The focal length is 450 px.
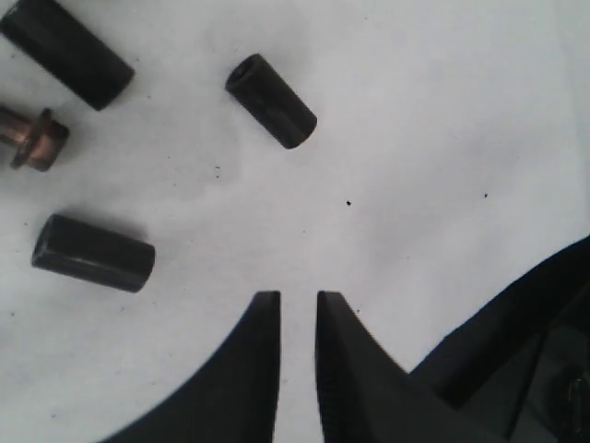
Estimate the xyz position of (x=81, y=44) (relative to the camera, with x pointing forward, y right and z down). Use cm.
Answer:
(13.0, -6.0, -4.4)

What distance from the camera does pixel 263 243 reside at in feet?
0.62

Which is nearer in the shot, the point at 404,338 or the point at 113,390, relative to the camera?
the point at 113,390

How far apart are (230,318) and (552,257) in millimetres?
220

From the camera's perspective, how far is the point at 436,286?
0.25 metres

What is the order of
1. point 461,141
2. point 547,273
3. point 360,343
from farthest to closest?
1. point 547,273
2. point 461,141
3. point 360,343

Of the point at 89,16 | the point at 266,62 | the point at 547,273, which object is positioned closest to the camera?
the point at 89,16

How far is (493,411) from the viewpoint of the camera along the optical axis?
0.29 metres

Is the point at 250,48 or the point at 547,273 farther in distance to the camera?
the point at 547,273

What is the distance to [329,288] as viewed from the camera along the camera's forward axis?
8.38 inches

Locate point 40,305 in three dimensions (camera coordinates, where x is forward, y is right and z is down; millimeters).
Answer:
(152, -84, 34)

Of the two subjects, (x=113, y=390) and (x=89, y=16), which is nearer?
(x=89, y=16)

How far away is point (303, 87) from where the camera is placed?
18.3cm

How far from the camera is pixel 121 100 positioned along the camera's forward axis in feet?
0.49

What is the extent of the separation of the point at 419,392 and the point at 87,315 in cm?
12.8

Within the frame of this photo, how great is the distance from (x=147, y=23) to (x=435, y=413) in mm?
139

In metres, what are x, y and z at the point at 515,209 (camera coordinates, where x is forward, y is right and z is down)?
(0.269, 0.129, 0.004)

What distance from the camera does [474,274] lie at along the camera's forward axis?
26.4 centimetres

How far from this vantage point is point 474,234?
0.841 feet

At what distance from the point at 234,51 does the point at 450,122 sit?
118mm

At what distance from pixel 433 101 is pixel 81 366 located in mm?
186

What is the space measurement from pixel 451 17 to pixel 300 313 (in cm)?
15.3

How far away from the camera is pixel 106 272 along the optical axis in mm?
146
